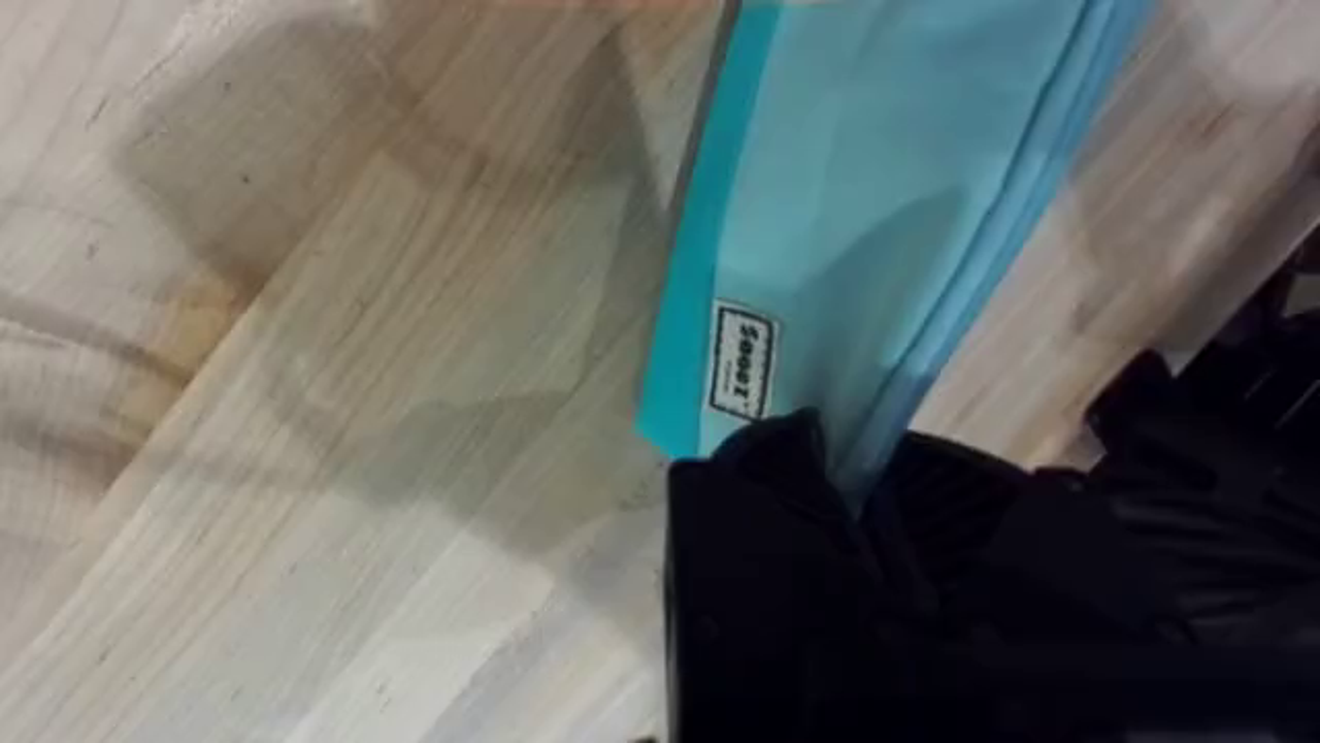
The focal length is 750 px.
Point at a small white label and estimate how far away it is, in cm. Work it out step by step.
Location: (745, 349)
Edges: (739, 415), (746, 310)
Apparent size = sqrt((746 - 739)^2 + (415 - 310)^2) = 105 px
True size ≈ 2.9 cm
Depth = focal length * true size / apparent size = 750 * 2.9 / 105 = 20.7 cm
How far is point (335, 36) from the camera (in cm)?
17.7
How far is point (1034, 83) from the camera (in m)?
0.17
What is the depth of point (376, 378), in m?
0.22
